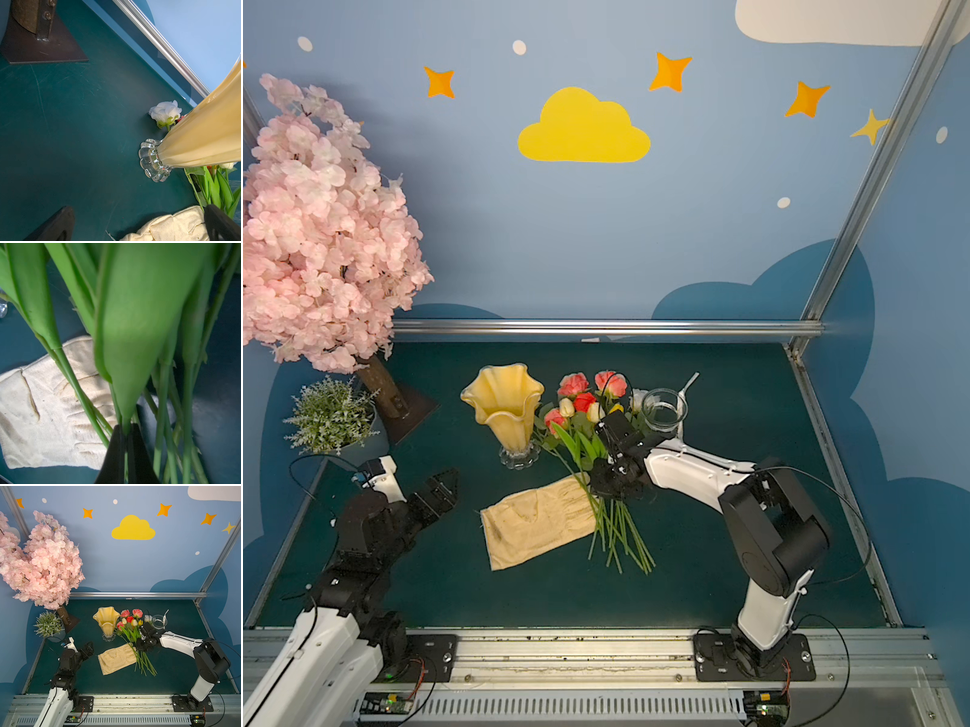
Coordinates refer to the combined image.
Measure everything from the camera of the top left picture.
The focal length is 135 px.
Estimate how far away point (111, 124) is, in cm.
25.2
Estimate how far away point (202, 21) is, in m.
0.411
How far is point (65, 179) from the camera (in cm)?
17.2
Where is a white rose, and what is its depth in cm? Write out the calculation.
Location: (166, 113)
Endpoints: (156, 121), (177, 106)
Size in the image = sqrt((177 - 156)^2 + (121 - 106)^2) = 26 px
Physical size ≈ 5.9 cm
Depth = focal length * physical size / size in the image = 135 * 5.9 / 26 = 30.6 cm
